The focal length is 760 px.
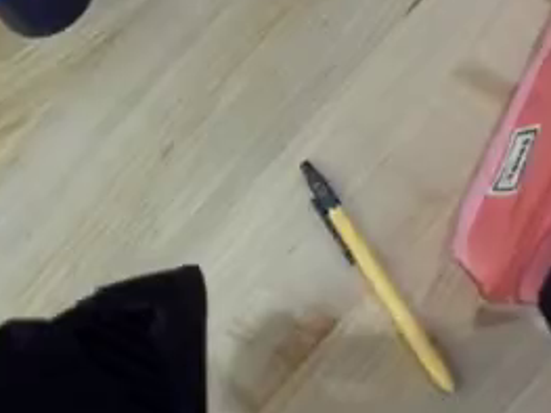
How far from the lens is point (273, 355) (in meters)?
0.422

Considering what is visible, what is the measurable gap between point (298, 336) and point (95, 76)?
210mm

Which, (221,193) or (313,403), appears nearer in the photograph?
(313,403)

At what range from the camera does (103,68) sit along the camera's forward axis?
0.483 meters

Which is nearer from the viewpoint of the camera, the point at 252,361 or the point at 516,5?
the point at 252,361

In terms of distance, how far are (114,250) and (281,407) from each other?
136 millimetres

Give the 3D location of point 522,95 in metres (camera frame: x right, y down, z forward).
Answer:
(0.128, -0.058, 0.417)

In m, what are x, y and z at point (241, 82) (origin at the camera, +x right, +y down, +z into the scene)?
(-0.021, -0.075, 0.466)

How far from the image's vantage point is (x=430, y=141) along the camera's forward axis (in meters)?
0.440

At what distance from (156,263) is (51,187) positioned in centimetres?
8.6

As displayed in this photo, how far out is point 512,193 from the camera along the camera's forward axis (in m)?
0.379

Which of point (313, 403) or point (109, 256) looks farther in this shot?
point (109, 256)

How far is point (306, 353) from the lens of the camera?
0.419 meters

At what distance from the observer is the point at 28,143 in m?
0.478

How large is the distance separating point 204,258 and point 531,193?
17.9 centimetres

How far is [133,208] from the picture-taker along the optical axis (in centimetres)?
45.6

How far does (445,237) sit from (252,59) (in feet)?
0.513

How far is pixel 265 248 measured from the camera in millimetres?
438

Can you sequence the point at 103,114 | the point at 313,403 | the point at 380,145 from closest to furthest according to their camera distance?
the point at 313,403 < the point at 380,145 < the point at 103,114

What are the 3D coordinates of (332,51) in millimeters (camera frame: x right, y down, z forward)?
(33, -92, 462)

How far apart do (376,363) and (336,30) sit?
19.7 cm

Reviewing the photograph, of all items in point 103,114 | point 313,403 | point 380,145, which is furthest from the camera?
point 103,114

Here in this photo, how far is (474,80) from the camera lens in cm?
44.4
